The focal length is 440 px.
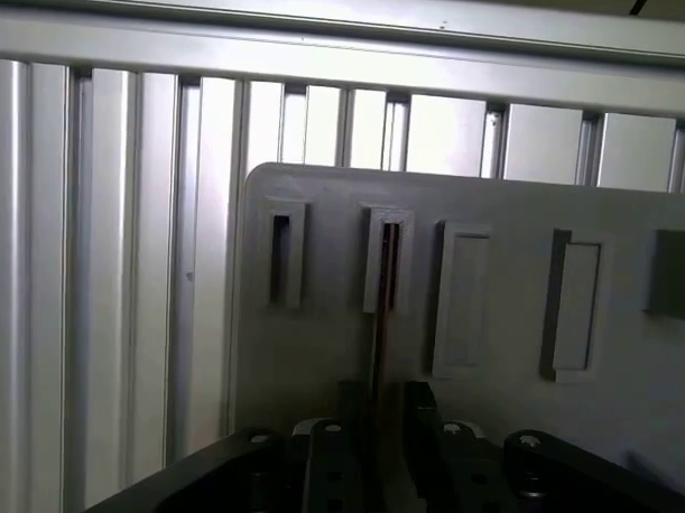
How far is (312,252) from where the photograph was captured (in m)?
0.164

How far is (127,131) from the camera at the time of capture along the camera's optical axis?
16.7 cm

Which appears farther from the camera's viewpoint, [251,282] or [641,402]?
[641,402]

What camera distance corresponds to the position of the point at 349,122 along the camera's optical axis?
17.1 cm

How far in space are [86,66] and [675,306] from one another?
0.772ft

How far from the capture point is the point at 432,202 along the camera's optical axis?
165 millimetres

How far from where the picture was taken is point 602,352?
0.174 meters

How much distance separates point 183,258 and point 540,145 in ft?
0.484

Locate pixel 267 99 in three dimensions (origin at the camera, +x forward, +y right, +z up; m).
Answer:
(0.168, -0.028, 0.060)

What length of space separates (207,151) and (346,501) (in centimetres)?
13.3

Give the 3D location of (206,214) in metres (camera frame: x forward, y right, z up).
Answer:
(0.170, -0.052, 0.016)

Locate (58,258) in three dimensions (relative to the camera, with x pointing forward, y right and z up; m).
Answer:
(0.169, -0.109, -0.001)

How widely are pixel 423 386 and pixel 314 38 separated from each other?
0.135 m

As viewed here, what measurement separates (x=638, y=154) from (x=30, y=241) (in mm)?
241

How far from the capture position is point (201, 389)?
17.6 cm

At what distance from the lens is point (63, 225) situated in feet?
0.552

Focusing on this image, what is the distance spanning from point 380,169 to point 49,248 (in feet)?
0.424

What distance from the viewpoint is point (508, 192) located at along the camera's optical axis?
16.7 centimetres

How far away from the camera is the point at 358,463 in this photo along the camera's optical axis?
3.82 inches
